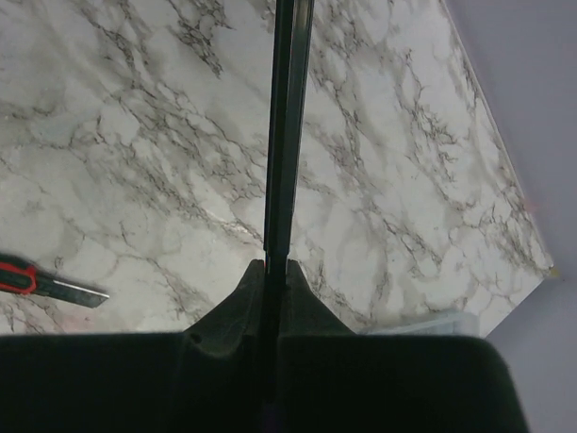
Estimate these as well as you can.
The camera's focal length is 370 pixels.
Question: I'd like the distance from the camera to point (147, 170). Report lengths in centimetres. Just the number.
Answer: 40.6

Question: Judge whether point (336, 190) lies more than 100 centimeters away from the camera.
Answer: no

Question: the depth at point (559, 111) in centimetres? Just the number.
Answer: 48.4

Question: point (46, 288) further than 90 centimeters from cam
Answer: no

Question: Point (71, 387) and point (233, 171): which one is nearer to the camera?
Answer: point (71, 387)

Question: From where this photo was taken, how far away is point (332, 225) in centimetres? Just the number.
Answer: 48.9

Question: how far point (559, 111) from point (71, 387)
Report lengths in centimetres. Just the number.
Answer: 61.1

